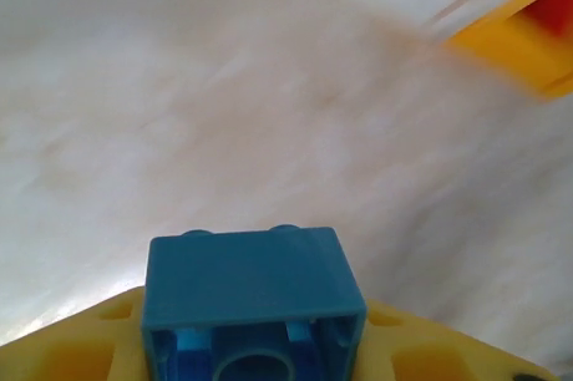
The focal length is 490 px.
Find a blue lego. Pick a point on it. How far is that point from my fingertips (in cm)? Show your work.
Where the fingertips would meet: pixel (252, 319), depth ≈ 9.4 cm
Blue lego: pixel (252, 326), depth ≈ 7.2 cm
Ahead = object depth − fingertip depth = 7.2 − 9.4 = -2.2 cm
Right of the fingertips ≈ 0.0 cm
Down from the fingertips ≈ -0.7 cm
Distance = √(ahead² + right² + down²) = √((-2.2)² + 0.0² + (-0.7)²) = 2.3 cm
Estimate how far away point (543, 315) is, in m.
0.46
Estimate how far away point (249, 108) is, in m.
0.22
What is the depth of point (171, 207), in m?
0.21
